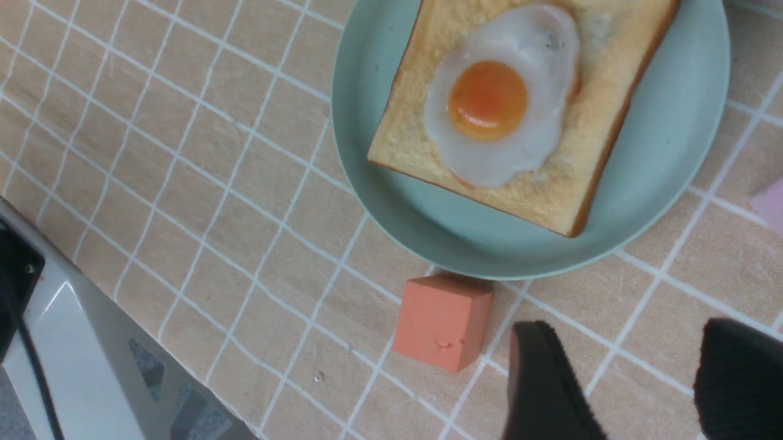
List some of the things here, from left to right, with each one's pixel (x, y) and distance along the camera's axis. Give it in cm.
- orange block: [442, 321], 25.7 cm
- fried egg: [495, 106], 25.6 cm
- bread slice: [619, 38], 24.3 cm
- light blue plate: [670, 125], 24.8 cm

